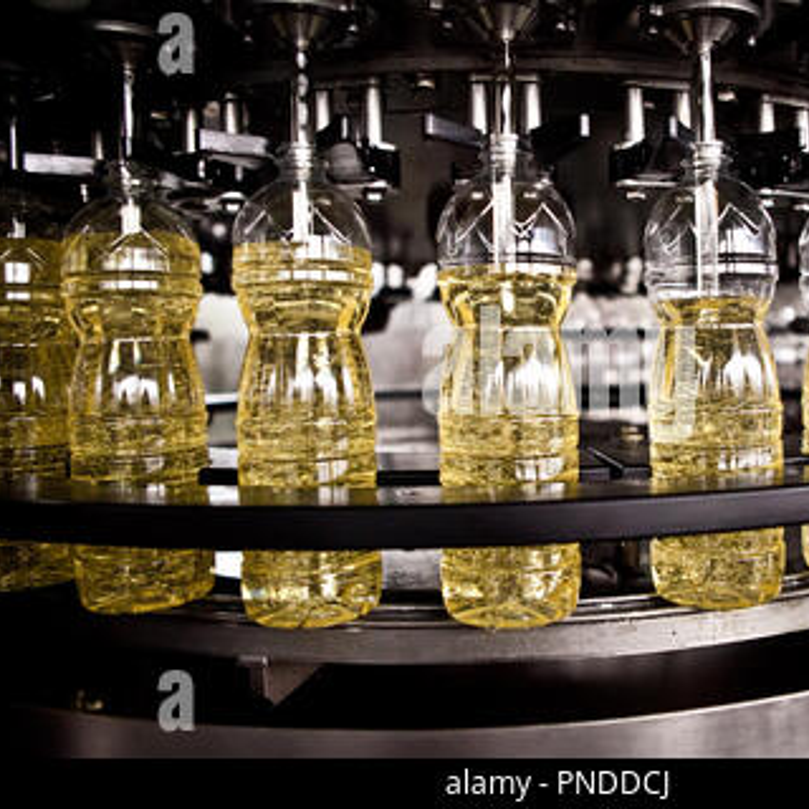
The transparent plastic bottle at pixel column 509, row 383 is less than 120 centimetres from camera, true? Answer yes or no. yes
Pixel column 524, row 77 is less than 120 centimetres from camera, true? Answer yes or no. yes
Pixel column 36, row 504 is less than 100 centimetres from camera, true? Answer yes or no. yes
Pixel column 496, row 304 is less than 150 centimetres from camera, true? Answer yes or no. yes
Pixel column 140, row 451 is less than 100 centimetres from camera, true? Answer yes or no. yes
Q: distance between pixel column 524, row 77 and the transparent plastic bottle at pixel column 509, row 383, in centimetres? 27.8 centimetres
